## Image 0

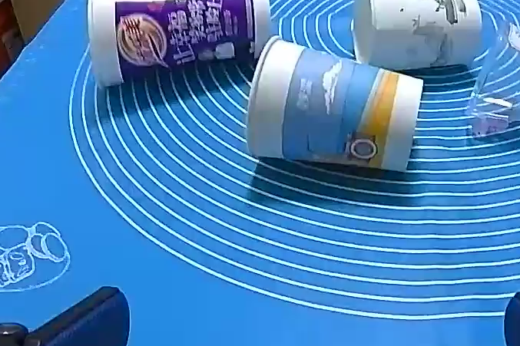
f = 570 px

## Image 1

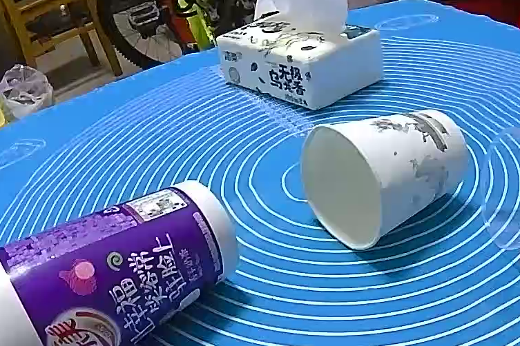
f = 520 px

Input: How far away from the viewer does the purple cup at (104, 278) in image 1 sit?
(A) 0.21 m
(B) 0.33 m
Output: A
